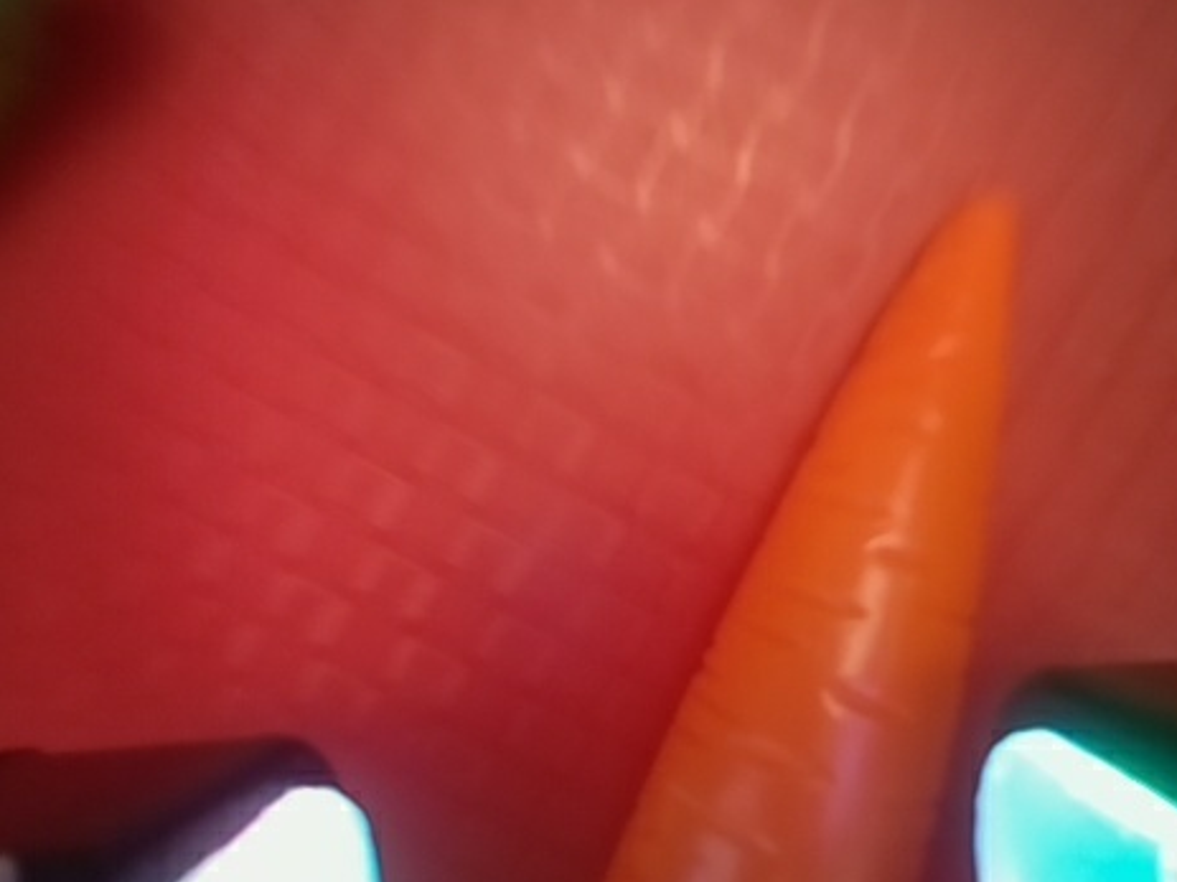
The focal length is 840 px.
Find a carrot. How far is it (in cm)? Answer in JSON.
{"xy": [763, 878], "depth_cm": 7.3}
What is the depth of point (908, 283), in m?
0.089
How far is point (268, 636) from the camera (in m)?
0.097
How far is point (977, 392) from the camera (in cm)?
8.3
